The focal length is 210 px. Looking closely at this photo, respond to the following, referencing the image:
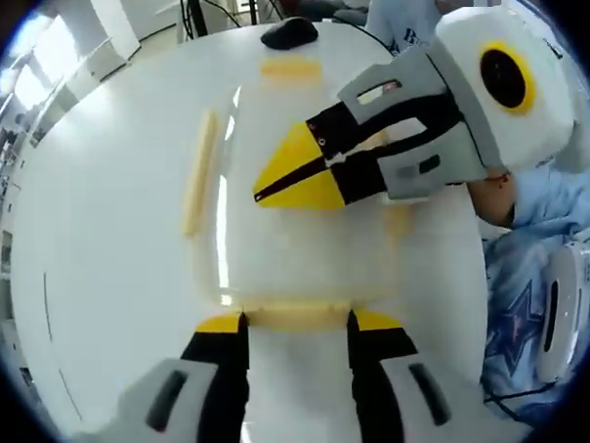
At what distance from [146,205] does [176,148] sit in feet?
0.193

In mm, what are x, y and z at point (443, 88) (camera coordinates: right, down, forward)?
(77, -67, 68)

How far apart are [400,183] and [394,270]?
0.064 meters

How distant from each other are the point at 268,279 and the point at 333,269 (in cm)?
4.1

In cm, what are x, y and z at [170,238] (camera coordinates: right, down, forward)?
(-9.3, 1.3, 13.4)

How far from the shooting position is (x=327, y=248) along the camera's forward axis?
0.425 feet

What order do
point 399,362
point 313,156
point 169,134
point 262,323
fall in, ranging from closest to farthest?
point 399,362
point 313,156
point 262,323
point 169,134

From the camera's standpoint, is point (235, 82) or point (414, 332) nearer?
point (414, 332)

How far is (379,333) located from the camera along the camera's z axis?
74 millimetres

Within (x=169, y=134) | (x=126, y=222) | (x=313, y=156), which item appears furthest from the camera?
(x=169, y=134)

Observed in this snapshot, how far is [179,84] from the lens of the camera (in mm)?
192

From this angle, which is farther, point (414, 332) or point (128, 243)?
point (128, 243)

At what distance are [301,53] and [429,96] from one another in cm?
20.7

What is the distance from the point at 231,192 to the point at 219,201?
0.011m

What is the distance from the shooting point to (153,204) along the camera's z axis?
0.466 ft

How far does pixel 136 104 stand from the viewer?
19.0 cm

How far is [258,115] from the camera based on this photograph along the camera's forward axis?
16.4cm

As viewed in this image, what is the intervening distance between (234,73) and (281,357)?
277 millimetres

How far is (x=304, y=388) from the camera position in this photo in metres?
0.103

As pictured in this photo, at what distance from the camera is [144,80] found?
21.1 centimetres

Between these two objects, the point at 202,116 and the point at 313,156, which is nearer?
the point at 313,156

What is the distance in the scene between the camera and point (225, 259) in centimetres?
12.9

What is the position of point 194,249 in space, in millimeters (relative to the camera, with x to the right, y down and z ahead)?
(-70, 20, 131)
